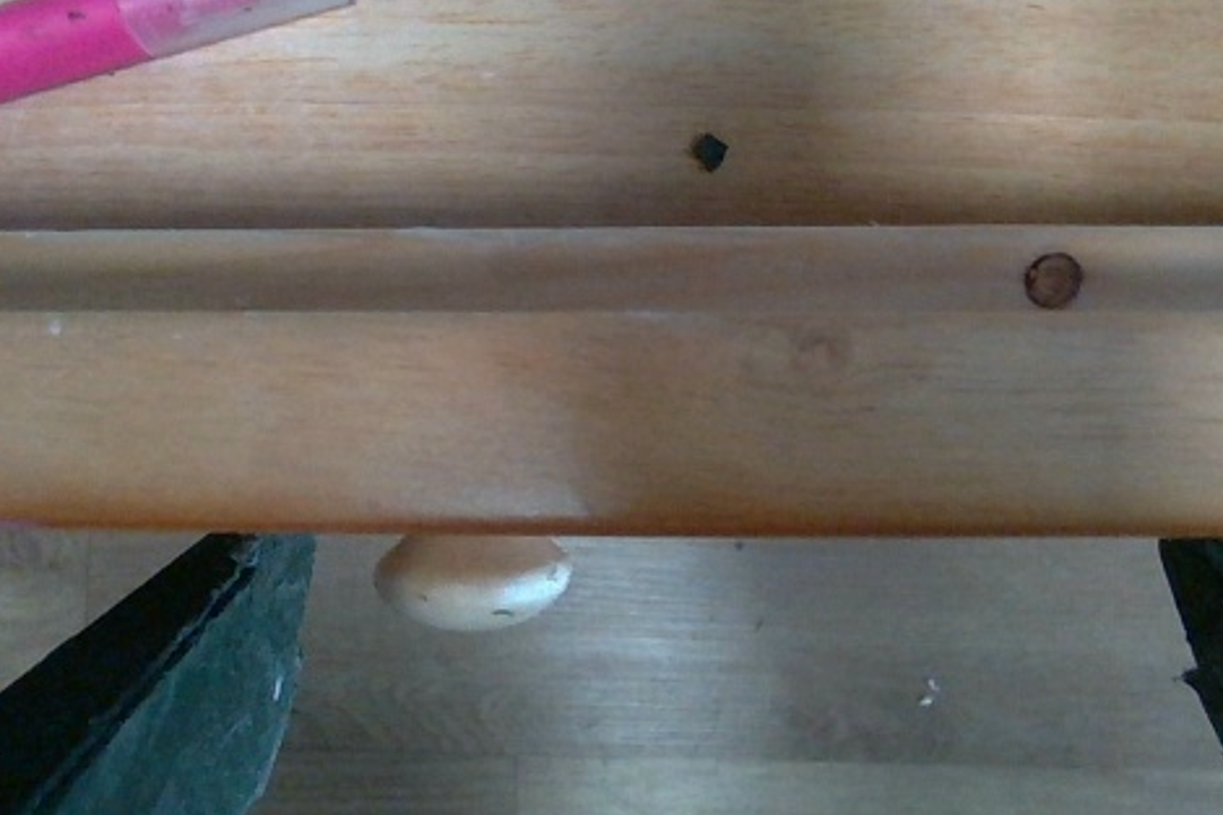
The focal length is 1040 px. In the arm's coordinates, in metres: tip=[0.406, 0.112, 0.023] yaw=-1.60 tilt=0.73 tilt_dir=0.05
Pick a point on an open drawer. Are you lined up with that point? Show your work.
Open drawer: at (631, 386)
Spot straight below the gripper: (712, 500)
Offset right in the image ≈ -0.005 m
Offset up in the image ≈ 0.008 m
Image right, in the arm's axes = (cos(yaw), sin(yaw)) = (cos(-1.60), sin(-1.60)) = (-0.029, -1.000)
Image up, in the arm's axes = (-sin(yaw), cos(yaw)) = (1.000, -0.029)
Move = offset right · image right + offset up · image up = -0.005 · (-0.029, -1.000) + 0.008 · (1.000, -0.029) = (0.008, 0.005) m
Target = tip + move = (0.406, 0.112) + (0.008, 0.005) = (0.414, 0.117) m
Distance to move = √(0.008² + 0.005²) = 0.009 m
Lined up (within 0.02 m)? 0.009 < 0.02, so yes
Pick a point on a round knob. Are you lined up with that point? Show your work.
Round knob: at (477, 579)
Spot straight below the gripper: (712, 500)
Offset right in the image ≈ -0.027 m
Offset up in the image ≈ -0.010 m
Image right, in the arm's axes = (cos(yaw), sin(yaw)) = (cos(-1.60), sin(-1.60)) = (-0.029, -1.000)
Image up, in the arm's axes = (-sin(yaw), cos(yaw)) = (1.000, -0.029)
Move = offset right · image right + offset up · image up = -0.027 · (-0.029, -1.000) + (-0.010) · (1.000, -0.029) = (-0.009, 0.027) m
Target = tip + move = (0.406, 0.112) + (-0.009, 0.027) = (0.397, 0.139) m
Distance to move = √((-0.009)² + 0.027²) = 0.028 m
Lined up (within 0.02 m)? 0.028 ≥ 0.02, so no
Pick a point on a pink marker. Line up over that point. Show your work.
Pink marker: at (61, 40)
Spot straight below the gripper: (712, 500)
Offset right in the image ≈ -0.100 m
Offset up in the image ≈ 0.067 m
Image right, in the arm's axes = (cos(yaw), sin(yaw)) = (cos(-1.60), sin(-1.60)) = (-0.029, -1.000)
Image up, in the arm's axes = (-sin(yaw), cos(yaw)) = (1.000, -0.029)
Move = offset right · image right + offset up · image up = -0.100 · (-0.029, -1.000) + 0.067 · (1.000, -0.029) = (0.070, 0.098) m
Target = tip + move = (0.406, 0.112) + (0.070, 0.098) = (0.476, 0.210) m
Distance to move = √(0.070² + 0.098²) = 0.120 m
Already lined up (within 0.02 m)? 0.120 ≥ 0.02, so no
